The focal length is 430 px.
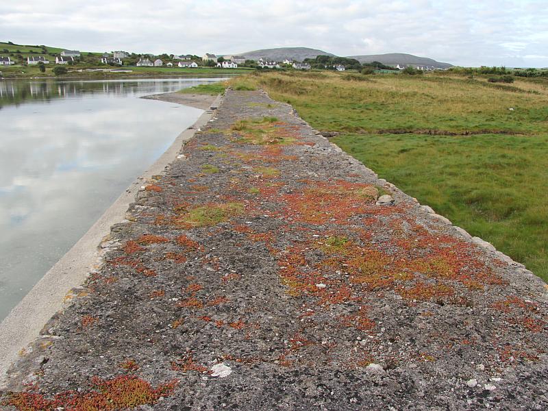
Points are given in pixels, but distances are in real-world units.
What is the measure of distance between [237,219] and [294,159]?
4589 millimetres

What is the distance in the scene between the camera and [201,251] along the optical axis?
17.9 feet

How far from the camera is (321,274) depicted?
193 inches

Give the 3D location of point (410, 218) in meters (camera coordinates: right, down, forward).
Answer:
(2.15, 0.20, 6.77)

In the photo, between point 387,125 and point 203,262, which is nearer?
point 203,262

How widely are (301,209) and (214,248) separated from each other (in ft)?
6.64

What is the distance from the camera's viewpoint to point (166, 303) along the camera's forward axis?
427 cm

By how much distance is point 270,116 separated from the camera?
1836 cm

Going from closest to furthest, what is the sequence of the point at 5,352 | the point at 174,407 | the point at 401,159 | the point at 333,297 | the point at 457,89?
1. the point at 174,407
2. the point at 5,352
3. the point at 333,297
4. the point at 401,159
5. the point at 457,89

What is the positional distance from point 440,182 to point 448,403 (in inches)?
336

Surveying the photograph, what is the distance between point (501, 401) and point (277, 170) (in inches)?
282

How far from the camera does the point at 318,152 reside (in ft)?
38.5

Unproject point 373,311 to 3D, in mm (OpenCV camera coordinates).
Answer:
(966, 1025, 4176)

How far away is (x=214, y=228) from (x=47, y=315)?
102 inches

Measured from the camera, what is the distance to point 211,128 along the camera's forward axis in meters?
16.0

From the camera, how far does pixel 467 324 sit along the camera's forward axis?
402cm

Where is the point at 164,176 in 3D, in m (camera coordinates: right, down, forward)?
(-2.33, -0.62, 9.12)

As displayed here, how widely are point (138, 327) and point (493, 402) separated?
2.91 m

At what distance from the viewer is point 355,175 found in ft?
30.9

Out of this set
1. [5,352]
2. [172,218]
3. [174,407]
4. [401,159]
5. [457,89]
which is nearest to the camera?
[174,407]

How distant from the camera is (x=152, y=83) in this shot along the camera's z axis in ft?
224

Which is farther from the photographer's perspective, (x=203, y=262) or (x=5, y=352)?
(x=203, y=262)

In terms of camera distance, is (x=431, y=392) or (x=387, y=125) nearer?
(x=431, y=392)
